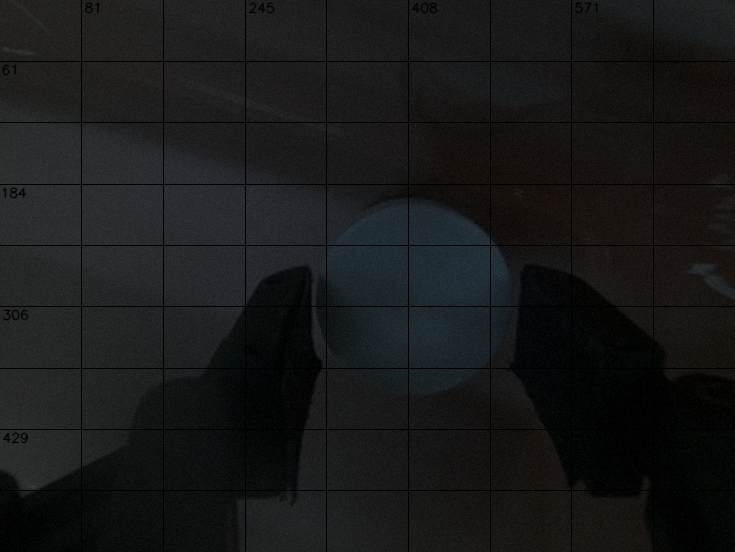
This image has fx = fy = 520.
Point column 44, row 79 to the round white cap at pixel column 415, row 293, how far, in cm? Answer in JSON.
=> {"value_cm": 13.9}
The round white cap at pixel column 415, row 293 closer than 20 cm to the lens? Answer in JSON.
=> {"value": true}
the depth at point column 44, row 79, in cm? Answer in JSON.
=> {"value_cm": 15.6}
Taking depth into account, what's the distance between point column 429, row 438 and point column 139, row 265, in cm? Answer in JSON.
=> {"value_cm": 11.0}
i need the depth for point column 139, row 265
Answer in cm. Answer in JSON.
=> {"value_cm": 16.6}
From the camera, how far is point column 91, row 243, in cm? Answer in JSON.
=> {"value_cm": 16.5}
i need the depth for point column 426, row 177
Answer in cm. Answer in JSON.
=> {"value_cm": 15.5}
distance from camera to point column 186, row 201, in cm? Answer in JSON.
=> {"value_cm": 16.1}
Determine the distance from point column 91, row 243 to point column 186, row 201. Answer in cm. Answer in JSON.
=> {"value_cm": 3.5}
